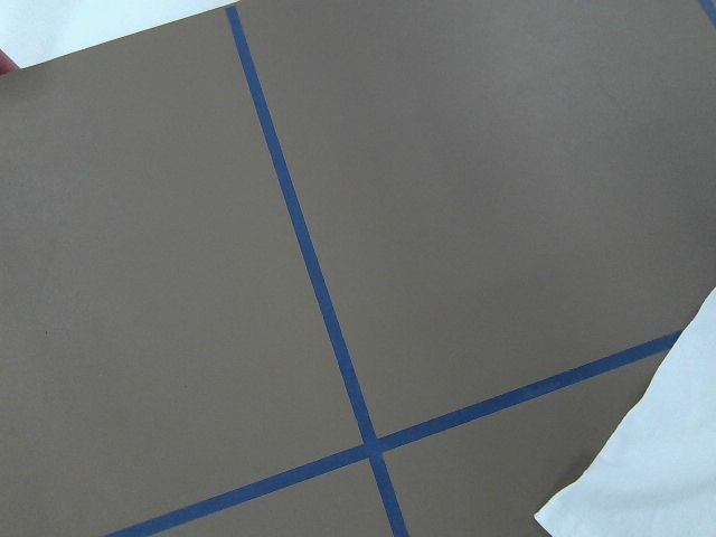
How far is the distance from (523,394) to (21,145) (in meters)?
0.452

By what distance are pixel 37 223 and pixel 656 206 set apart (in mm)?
494

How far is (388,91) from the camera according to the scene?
0.442m

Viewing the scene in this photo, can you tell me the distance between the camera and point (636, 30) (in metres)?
0.450

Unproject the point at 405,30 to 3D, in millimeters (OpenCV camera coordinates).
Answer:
(41, -211, 456)

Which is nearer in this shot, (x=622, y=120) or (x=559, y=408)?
(x=559, y=408)

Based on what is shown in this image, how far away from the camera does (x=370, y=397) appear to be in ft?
1.242

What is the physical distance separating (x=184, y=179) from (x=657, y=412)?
400 mm

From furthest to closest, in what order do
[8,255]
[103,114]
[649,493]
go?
[103,114], [8,255], [649,493]

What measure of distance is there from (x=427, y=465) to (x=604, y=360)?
150 mm

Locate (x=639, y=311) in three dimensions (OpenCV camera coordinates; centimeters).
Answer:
(21.0, 3.0, 38.9)

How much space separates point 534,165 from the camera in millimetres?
421

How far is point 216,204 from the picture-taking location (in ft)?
1.378

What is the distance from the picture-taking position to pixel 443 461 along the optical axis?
0.366 metres

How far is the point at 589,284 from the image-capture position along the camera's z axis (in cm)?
39.5

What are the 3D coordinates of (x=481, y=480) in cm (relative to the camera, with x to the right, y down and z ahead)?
(8.6, 14.6, 36.3)

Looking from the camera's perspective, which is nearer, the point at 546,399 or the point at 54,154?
the point at 546,399

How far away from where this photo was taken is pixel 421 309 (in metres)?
0.394

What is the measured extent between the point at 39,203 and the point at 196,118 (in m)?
0.145

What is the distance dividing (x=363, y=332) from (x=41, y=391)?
24.2 centimetres

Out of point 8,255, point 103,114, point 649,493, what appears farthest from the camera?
point 103,114

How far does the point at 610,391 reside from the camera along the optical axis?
375 mm

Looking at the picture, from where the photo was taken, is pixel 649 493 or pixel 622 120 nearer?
pixel 649 493
